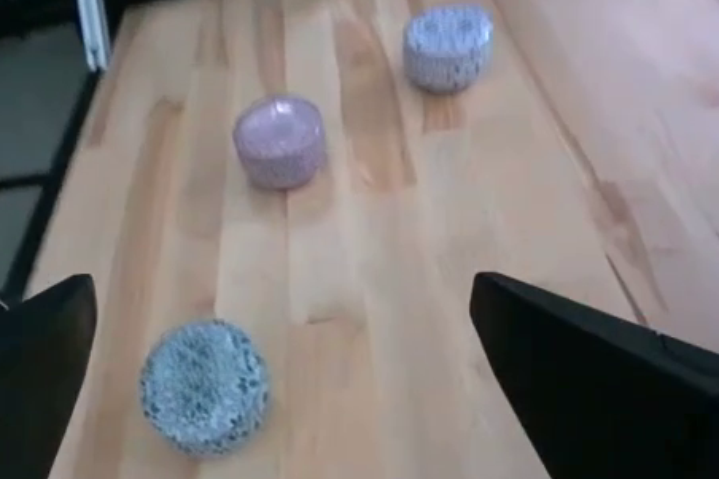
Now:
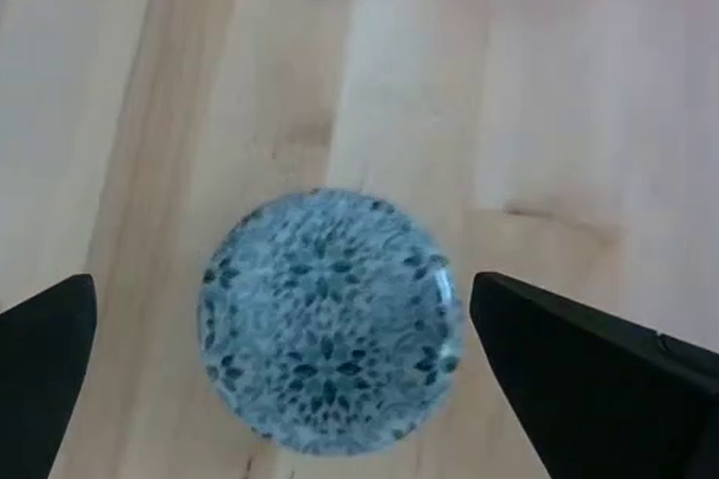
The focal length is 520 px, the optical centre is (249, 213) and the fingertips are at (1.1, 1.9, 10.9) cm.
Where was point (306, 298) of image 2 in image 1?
[186, 369]
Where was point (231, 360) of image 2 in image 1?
[154, 404]
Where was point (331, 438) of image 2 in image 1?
[202, 429]
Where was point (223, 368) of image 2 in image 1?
[151, 409]
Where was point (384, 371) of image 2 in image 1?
[221, 391]
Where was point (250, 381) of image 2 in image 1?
[163, 411]
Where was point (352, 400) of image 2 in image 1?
[208, 408]
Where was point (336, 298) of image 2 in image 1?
[199, 366]
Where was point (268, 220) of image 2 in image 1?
[169, 339]
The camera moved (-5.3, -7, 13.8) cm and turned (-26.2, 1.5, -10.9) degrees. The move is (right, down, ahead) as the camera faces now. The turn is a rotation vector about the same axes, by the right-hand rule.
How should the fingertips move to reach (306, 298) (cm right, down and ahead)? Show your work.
Same point in image 1: (186, 369)
Lens distortion: small
Without the rotation = (186, 369) rotated by (26.2, -1.5, 10.9) degrees = (168, 112)
Parallax in y = 112 - 298 = -186 px
Pixels from centre = 112 - 213 = -101 px
Depth = (focal length * move down - pixels from centre * move ahead) / parallax = (520 * (-7) - (-101) * 13.8) / (-186) = (-3640 - (-1393.8)) / (-186) = -2246.2 / (-186) = 12.1 cm
Right of the camera = (x - centre x) * depth / focal length = (306 - 249) * 12.1 / 520 = 1.3 cm
Down from the camera = (y - centre y) * depth / focal length = (298 - 213) * 12.1 / 520 = 2.0 cm
From the fingertips = (right, down, depth) - fingertips = (1.3, 2.0, 12.1) - (1.1, 1.9, 10.9) = (0.2, 0.1, 1.2) cm
Between the fingers? maybe
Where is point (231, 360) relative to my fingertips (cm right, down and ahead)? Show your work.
Same point in image 1: (154, 404)
Lens distortion: small
Without the rotation = (154, 404) rotated by (26.2, -1.5, 10.9) degrees = (134, 138)
Parallax in y = 138 - 360 = -222 px
Pixels from centre = 138 - 213 = -75 px
Depth = (focal length * move down - pixels from centre * move ahead) / parallax = (520 * (-7) - (-75) * 13.8) / (-222) = (-3640 - (-1035)) / (-222) = -2605 / (-222) = 11.7 cm
Right of the camera = (x - centre x) * depth / focal length = (231 - 249) * 11.7 / 520 = -0.4 cm
Down from the camera = (y - centre y) * depth / focal length = (360 - 213) * 11.7 / 520 = 3.3 cm
From the fingertips = (right, down, depth) - fingertips = (-0.4, 3.3, 11.7) - (1.1, 1.9, 10.9) = (-1.5, 1.4, 0.8) cm
Between the fingers? maybe
